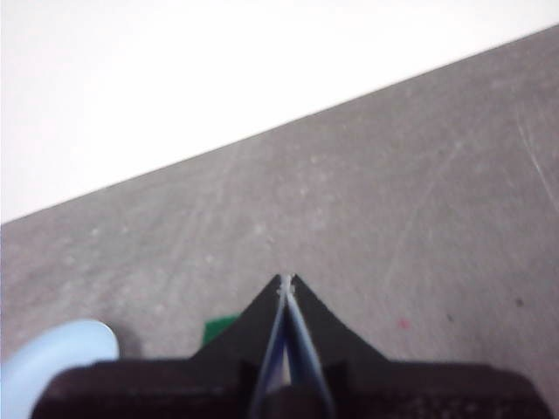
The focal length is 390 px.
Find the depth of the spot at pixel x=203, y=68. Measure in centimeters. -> Close to 73.2 centimeters.
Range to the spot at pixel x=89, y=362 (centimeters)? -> 43.7 centimeters from the camera.
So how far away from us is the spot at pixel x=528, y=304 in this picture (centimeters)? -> Looks like 30.4 centimeters.
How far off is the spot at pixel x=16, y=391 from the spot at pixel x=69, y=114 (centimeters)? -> 55.2 centimeters
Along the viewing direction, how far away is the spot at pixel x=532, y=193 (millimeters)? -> Close to 391 millimeters.
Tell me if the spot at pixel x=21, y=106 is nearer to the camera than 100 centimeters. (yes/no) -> Yes
